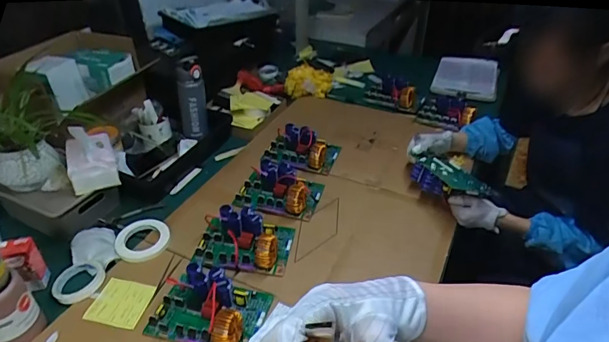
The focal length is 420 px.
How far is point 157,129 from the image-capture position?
45.06 inches

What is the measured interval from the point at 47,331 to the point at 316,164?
0.667 meters

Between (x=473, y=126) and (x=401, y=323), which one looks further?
(x=473, y=126)

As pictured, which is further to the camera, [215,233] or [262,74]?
[262,74]

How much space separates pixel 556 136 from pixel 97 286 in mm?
999

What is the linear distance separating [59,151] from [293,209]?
1.811 ft

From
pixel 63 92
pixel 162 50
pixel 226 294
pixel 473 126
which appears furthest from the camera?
pixel 162 50

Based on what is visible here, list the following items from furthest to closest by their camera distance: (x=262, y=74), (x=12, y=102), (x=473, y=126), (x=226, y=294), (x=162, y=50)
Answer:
(x=262, y=74) > (x=162, y=50) > (x=473, y=126) > (x=12, y=102) > (x=226, y=294)

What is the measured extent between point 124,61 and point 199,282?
27.24 inches

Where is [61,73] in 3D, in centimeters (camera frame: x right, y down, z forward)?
(-63.1, -25.4, 109.7)

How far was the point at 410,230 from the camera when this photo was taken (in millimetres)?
956

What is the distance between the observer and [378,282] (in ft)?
1.196

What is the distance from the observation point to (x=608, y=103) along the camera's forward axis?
2.855 feet

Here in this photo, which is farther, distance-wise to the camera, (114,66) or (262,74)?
(262,74)

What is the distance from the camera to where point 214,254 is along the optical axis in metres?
0.864

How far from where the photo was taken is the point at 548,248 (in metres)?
0.892

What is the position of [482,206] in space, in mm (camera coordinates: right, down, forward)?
(394, 78, 931)

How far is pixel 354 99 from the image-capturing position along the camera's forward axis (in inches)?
58.60

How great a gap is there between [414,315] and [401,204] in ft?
2.212

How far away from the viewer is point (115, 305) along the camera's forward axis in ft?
2.543

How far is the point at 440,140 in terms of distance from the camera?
43.77 inches

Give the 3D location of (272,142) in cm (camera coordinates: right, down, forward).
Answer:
(-8.8, -7.9, 116.6)

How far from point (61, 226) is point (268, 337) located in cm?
76.8
